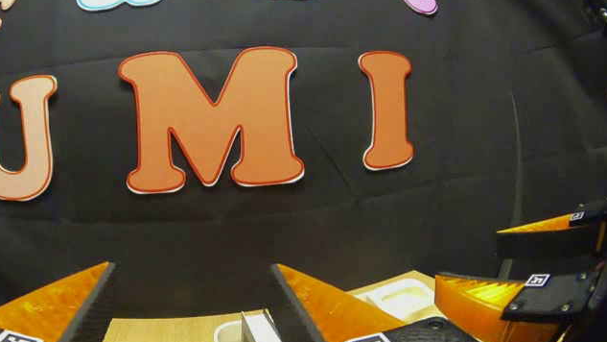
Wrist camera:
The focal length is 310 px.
Operator: How far into the scene is the spot at (415, 235), counting from the camera?
[A] 85.1 centimetres
[B] 396.3 centimetres
[C] 39.4 centimetres
[D] 183.6 centimetres
Robot: A
Operator: i need the depth for the spot at (124, 216)
[A] 104.5 centimetres
[B] 56.0 centimetres
[C] 30.0 centimetres
[D] 195.0 centimetres
Robot: B
Operator: Camera distance of the spot at (281, 84)?
[A] 35.5 centimetres
[B] 64.4 centimetres
[C] 116.7 centimetres
Robot: B
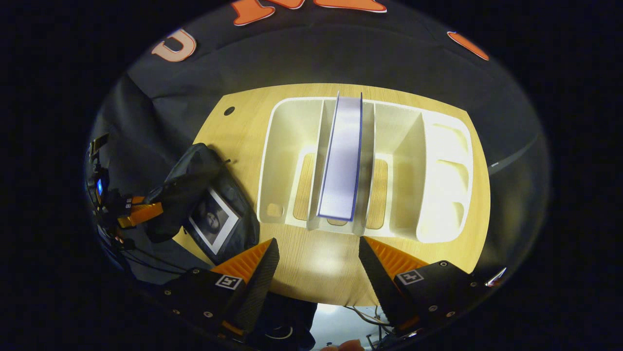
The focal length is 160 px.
Operator: How far into the scene is the spot at (325, 71), counting from the camera?
[A] 36.8 centimetres
[B] 10.1 centimetres
[C] 19.2 centimetres
[D] 5.3 centimetres
Robot: A
Operator: i need the depth for the spot at (319, 117)
[A] 18.1 centimetres
[B] 26.3 centimetres
Robot: B
Operator: Camera distance of the spot at (192, 155)?
[A] 40.5 centimetres
[B] 84.9 centimetres
Robot: A
